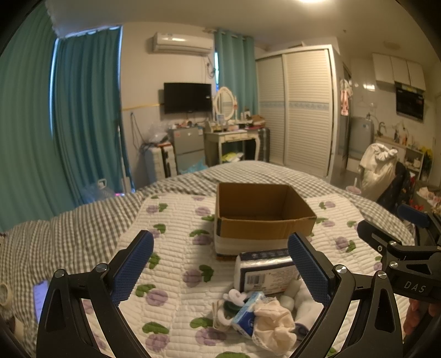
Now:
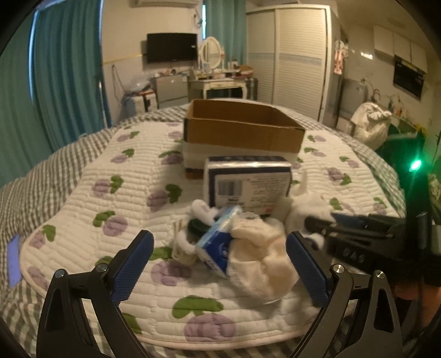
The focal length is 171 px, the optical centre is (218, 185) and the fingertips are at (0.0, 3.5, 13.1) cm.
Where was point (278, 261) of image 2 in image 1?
[283, 331]
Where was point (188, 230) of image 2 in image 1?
[224, 309]
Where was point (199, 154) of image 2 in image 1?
[229, 245]
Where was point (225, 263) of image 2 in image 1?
[252, 331]
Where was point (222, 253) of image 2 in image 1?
[249, 325]
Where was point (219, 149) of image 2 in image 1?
[245, 241]
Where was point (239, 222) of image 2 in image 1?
[261, 305]
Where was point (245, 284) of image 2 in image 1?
[263, 344]
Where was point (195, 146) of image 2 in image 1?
[226, 239]
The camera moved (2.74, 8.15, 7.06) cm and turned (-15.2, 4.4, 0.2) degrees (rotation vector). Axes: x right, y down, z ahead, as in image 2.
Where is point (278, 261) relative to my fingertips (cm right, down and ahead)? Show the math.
Same point in image 1: (283, 331)
Lens distortion: too large to triangulate
Estimated depth ~ 14.1 cm
Right of the camera ~ 5.7 cm
Down from the camera ~ 7.2 cm
From the fingertips = (right, down, depth) - fingertips = (5.7, 7.2, 14.1) - (0.0, 3.5, 13.1) = (5.7, 3.7, 1.0) cm
Would closing now pinch that exact spot? no
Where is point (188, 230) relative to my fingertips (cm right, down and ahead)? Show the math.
Same point in image 1: (224, 309)
Lens distortion: too large to triangulate
Estimated depth ~ 19.6 cm
Right of the camera ~ -3.5 cm
Down from the camera ~ 5.4 cm
From the fingertips = (right, down, depth) - fingertips = (-3.5, 5.4, 19.6) - (0.0, 3.5, 13.1) = (-3.5, 1.9, 6.5) cm
Would closing now pinch that exact spot? no
